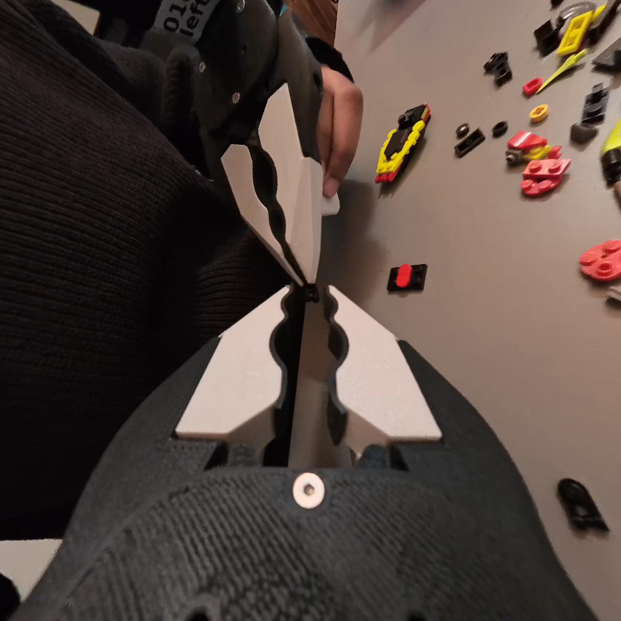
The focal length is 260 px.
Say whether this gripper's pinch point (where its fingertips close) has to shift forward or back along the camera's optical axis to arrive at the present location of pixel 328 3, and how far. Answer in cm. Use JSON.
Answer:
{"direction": "forward", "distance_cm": 116.5}

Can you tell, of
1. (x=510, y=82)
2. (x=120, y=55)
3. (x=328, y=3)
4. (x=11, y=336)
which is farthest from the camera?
(x=328, y=3)

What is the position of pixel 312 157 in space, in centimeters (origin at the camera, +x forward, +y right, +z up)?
(13.5, 0.1, 7.9)

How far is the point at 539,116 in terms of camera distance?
0.466 ft

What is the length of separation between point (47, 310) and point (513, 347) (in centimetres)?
24.5

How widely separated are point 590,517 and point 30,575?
840 millimetres

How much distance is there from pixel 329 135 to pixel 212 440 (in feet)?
0.593

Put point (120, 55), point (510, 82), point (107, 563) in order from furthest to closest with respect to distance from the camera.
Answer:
point (120, 55), point (510, 82), point (107, 563)

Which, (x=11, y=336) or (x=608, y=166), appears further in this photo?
(x=11, y=336)

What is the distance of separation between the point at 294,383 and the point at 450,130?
0.230 metres

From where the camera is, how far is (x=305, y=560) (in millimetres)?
42

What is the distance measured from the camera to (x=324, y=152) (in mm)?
169

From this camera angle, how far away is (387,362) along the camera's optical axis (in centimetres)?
8.4

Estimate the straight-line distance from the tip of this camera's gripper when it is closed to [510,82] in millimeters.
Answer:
184

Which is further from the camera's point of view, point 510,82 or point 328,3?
point 328,3

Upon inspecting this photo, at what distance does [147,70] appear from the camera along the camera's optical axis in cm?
26.9

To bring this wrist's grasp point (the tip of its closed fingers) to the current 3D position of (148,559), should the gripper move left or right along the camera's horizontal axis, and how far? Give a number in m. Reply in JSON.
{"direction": "left", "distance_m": 0.026}

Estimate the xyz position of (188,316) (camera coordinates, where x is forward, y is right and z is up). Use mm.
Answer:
(206, -97, -4)

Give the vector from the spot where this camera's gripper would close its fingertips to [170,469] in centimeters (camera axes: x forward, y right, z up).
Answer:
(-9.6, -3.0, -4.9)

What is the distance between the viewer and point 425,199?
7.22 inches

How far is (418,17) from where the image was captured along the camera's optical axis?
10.65 inches

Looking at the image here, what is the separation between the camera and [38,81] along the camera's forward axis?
0.179 metres

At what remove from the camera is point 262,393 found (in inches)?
2.90

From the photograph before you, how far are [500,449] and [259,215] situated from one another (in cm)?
15.2

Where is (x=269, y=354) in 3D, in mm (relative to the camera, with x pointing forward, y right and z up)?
(86, -13, -15)

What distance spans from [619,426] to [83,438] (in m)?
0.259

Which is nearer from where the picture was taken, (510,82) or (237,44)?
(237,44)
